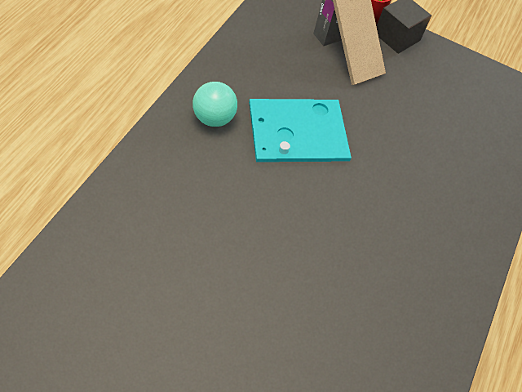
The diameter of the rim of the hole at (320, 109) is 0.026 m.
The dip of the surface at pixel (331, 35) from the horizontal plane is 90°.
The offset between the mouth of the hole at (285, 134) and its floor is 0.005 m.
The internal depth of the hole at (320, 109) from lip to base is 0.006 m.
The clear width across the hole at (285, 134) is 0.026 m.
